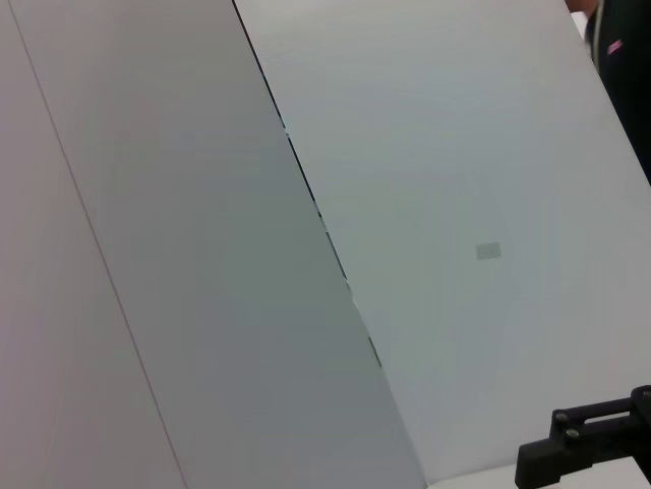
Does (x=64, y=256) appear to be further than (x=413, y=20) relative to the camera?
No

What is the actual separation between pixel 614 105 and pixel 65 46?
2.204ft

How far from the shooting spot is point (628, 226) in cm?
78.5

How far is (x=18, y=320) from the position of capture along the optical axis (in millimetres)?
453

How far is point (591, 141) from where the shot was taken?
2.607 feet

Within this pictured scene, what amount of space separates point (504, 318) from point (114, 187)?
0.545 m

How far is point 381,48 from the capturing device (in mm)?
892

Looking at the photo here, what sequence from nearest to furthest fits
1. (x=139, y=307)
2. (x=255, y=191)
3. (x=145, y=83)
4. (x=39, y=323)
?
(x=39, y=323)
(x=139, y=307)
(x=145, y=83)
(x=255, y=191)

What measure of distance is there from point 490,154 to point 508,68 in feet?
0.370

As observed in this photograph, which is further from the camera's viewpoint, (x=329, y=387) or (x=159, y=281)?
(x=329, y=387)

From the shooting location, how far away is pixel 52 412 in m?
0.451

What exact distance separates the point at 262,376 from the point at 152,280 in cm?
17.4

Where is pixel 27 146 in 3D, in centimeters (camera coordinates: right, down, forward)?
(-23.6, -8.2, 50.7)

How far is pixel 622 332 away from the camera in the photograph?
79.7 centimetres

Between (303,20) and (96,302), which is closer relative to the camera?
(96,302)

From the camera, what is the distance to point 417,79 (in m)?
0.876

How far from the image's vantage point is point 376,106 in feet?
2.964

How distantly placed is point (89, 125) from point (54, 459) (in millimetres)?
296

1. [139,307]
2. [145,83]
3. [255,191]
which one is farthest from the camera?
[255,191]

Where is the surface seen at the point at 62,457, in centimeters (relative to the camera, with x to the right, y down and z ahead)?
(-18.3, 15.1, 44.8)

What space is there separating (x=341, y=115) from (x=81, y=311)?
0.540 metres

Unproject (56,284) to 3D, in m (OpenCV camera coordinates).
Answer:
(-0.206, 0.029, 0.491)

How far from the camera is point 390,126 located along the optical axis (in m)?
0.898
